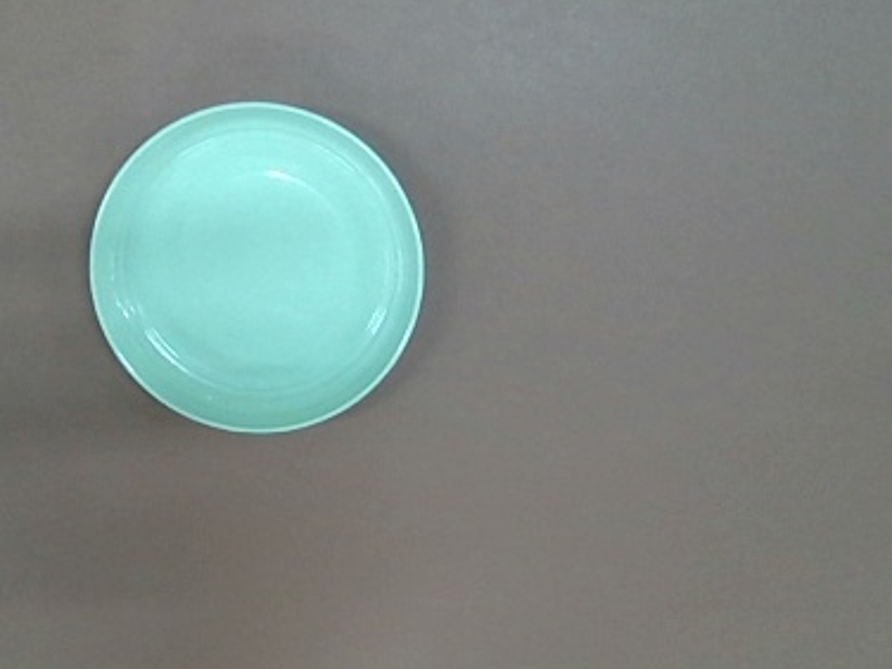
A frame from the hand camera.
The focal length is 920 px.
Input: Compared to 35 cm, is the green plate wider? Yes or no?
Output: no
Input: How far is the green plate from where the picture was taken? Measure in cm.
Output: 56.1
